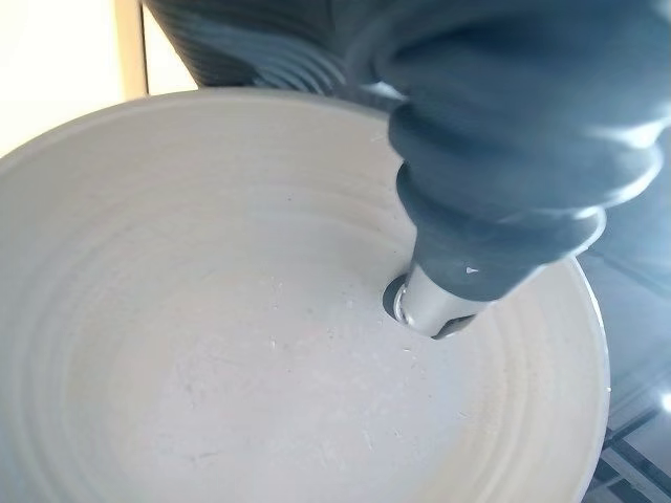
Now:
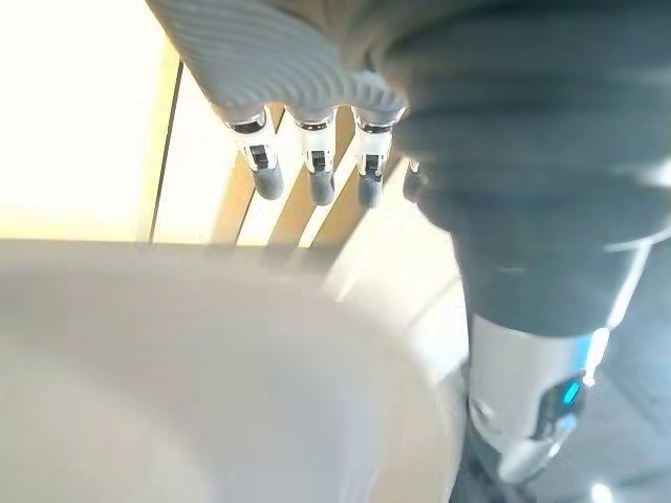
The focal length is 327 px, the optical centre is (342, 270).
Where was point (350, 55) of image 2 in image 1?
moved
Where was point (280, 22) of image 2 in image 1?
moved
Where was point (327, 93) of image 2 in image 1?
moved
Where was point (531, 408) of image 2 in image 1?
on the gripper
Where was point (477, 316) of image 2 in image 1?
on the gripper
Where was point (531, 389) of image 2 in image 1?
on the gripper
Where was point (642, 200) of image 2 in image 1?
moved
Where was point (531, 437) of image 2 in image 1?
on the gripper
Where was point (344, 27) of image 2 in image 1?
moved
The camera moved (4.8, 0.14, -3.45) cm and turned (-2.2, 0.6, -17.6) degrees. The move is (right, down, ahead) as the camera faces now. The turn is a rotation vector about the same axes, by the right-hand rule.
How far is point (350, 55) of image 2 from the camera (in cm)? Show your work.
Same point in image 1: it moved, so can't triangulate
Estimated depth ≈ 6.7 cm
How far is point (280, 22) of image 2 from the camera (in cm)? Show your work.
Same point in image 1: it moved, so can't triangulate
Estimated depth ≈ 6.5 cm
